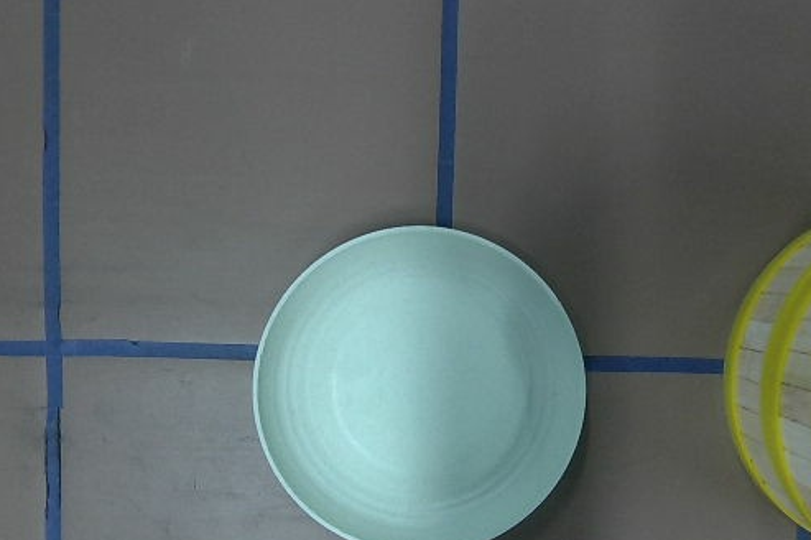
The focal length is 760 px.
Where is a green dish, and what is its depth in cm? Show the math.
Location: (418, 391)
Endpoints: (254, 390), (584, 390)
Apparent size = 584 - 254 = 330 px
Physical size ≈ 20.1 cm
Distance = focal length × physical size / apparent size = 760 × 20.1 / 330 = 46.3 cm
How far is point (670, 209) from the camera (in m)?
0.478
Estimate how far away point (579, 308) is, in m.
0.483
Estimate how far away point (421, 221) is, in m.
0.479
